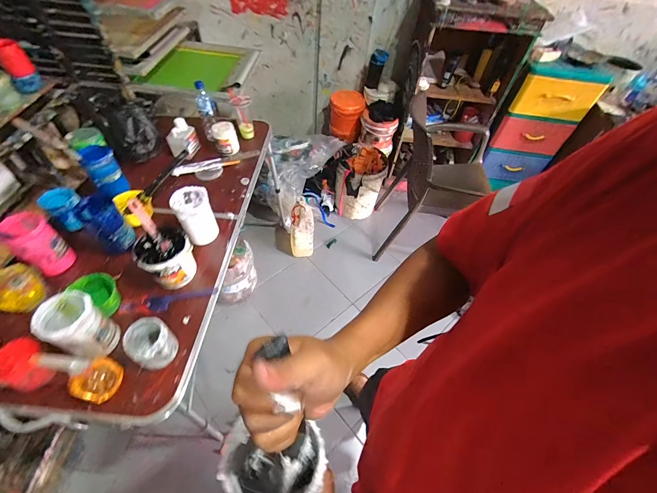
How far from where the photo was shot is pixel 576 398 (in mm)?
166

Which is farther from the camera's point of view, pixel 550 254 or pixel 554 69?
pixel 554 69

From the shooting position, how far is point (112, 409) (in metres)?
0.647

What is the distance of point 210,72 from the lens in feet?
5.441

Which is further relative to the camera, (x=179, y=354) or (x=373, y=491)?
(x=179, y=354)

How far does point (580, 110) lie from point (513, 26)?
0.564 meters

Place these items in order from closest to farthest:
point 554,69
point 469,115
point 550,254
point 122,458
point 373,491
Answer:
point 550,254
point 373,491
point 122,458
point 554,69
point 469,115

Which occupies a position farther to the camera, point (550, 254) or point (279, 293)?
point (279, 293)

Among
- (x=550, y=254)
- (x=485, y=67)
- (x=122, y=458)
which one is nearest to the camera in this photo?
(x=550, y=254)

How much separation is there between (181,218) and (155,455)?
3.090 ft

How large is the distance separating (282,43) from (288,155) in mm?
732

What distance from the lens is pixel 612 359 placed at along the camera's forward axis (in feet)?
0.519

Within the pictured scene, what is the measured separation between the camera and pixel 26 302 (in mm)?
751

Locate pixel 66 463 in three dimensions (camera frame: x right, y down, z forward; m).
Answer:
(-0.935, 0.771, 1.089)

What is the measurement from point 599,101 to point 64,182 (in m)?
2.847

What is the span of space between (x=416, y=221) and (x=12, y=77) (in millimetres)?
1778

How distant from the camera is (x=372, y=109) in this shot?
74.66 inches

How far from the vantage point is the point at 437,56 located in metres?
1.671

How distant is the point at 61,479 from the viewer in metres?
1.069

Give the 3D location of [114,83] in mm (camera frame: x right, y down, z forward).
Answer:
(-886, -674, 1249)

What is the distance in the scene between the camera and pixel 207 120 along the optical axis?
1183 mm

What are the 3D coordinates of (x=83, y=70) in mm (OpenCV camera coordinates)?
(-985, -706, 1210)

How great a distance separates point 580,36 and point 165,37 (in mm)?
1989
